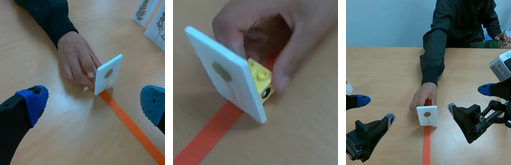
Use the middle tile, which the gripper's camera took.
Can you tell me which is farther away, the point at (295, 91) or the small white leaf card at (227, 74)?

point at (295, 91)

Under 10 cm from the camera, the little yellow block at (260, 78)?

No.

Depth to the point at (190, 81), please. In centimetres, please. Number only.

32.4

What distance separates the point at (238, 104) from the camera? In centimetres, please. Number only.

28.8

